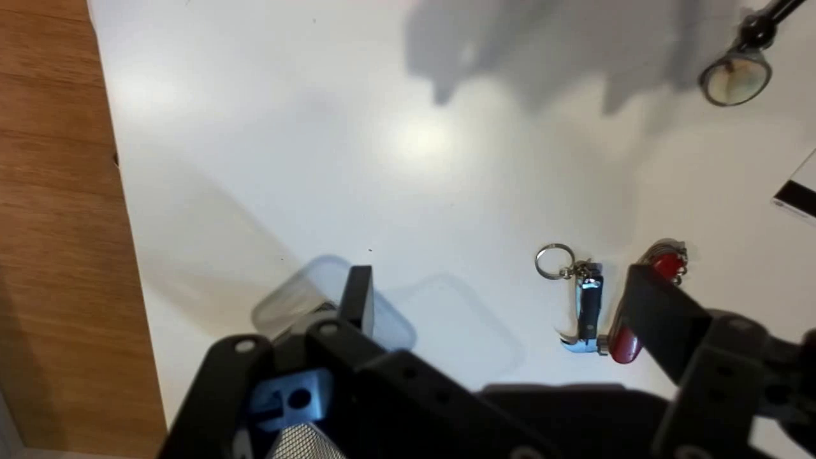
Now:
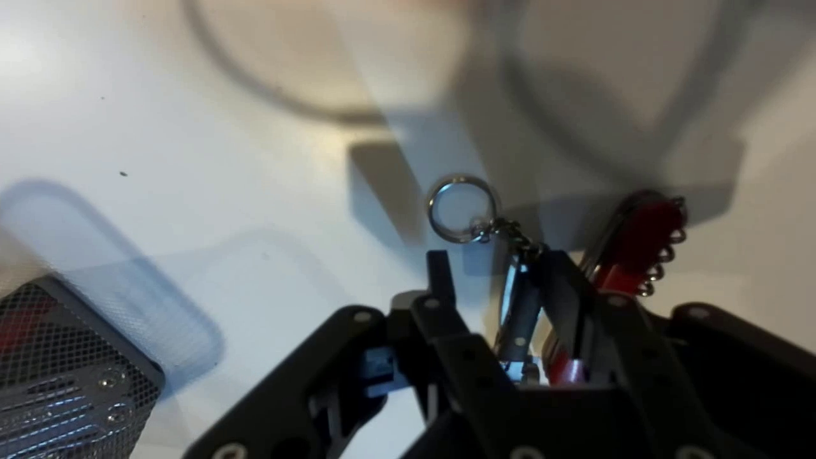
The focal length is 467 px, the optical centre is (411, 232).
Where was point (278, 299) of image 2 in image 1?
[449, 312]
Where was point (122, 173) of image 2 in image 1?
[370, 250]
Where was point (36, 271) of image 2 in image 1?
[320, 300]
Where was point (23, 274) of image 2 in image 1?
[314, 301]
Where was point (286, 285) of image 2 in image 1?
[453, 304]
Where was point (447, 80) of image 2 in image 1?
[544, 196]
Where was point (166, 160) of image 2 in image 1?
[394, 243]
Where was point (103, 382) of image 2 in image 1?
hidden
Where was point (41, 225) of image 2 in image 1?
[325, 276]
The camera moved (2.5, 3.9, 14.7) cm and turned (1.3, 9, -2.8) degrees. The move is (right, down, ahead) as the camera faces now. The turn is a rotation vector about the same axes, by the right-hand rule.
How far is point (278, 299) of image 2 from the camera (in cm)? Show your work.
Same point in image 1: (449, 312)
Lens distortion: small
Without the rotation = (449, 312) rotated by (-1.3, -9, 2.8) degrees = (371, 323)
Disparity in x = 371 - 278 = 93 px
Pixels from centre = 371 - 411 = -40 px
Depth = (focal length · move right - pixels from centre · move ahead) / disparity = (467 · 2.5 - (-40) · 14.7) / 93 = (1167.5 - (-588)) / 93 = 1755.5 / 93 = 18.9 cm
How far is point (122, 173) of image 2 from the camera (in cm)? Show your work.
Same point in image 1: (370, 250)
Lens distortion: small
Without the rotation = (370, 250) rotated by (-1.3, -9, 2.8) degrees = (293, 257)
Disparity in x = 293 - 122 = 171 px
Pixels from centre = 293 - 411 = -118 px
Depth = (focal length · move right - pixels from centre · move ahead) / disparity = (467 · 2.5 - (-118) · 14.7) / 171 = (1167.5 - (-1734.6)) / 171 = 2902.1 / 171 = 17.0 cm
